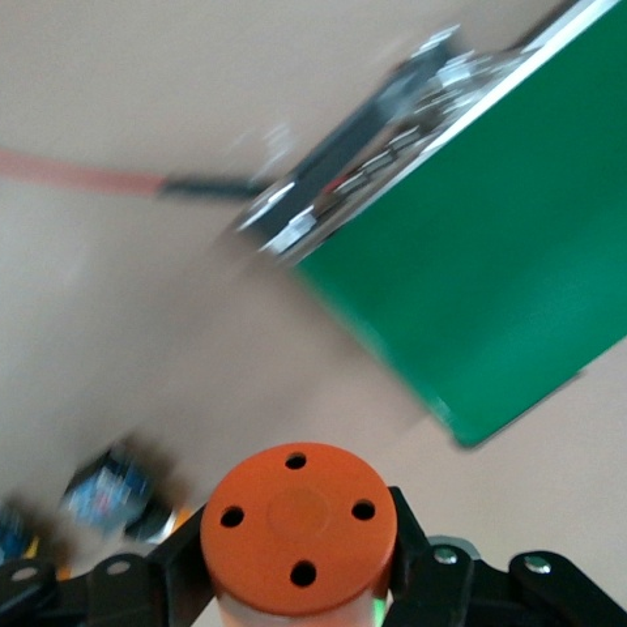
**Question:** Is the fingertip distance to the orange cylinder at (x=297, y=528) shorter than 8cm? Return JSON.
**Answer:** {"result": true}

